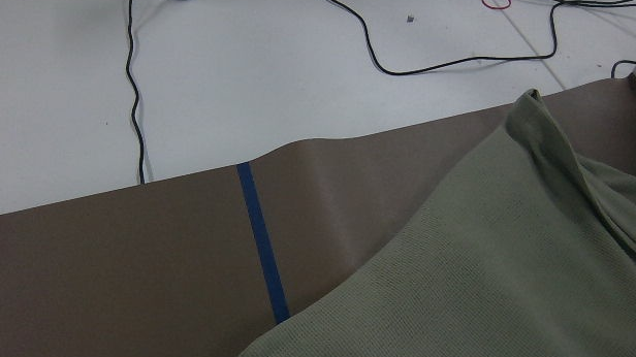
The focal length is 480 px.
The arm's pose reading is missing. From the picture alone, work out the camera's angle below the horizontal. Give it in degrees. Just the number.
53
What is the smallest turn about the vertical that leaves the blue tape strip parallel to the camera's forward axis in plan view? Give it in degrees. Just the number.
16
